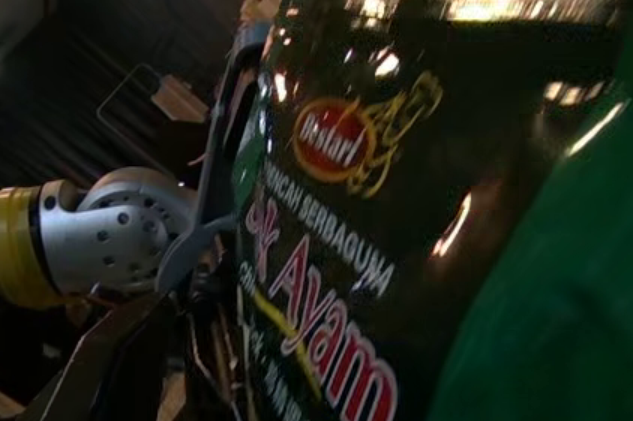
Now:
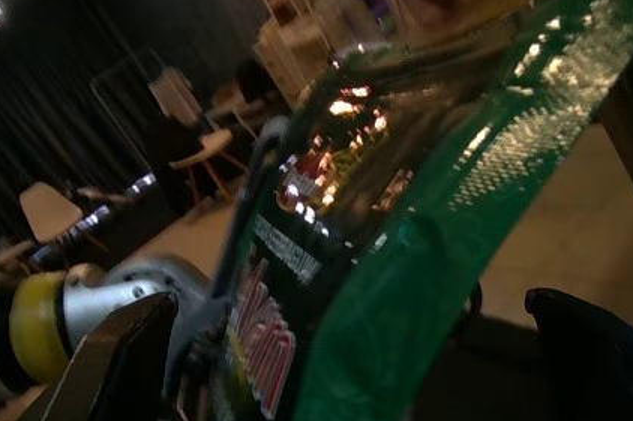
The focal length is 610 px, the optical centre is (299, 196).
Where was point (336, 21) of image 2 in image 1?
out of view
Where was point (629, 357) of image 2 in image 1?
on the gripper
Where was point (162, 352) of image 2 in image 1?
on the gripper
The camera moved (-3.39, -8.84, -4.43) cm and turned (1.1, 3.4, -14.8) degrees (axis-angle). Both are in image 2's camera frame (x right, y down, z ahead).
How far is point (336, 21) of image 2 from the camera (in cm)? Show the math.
Match in image 1: out of view, so can't triangulate
Depth by eye ≈ 98.1 cm
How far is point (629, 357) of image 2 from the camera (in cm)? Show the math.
Match in image 1: it moves with the camera, so can't triangulate
Depth by eye ≈ 8.1 cm
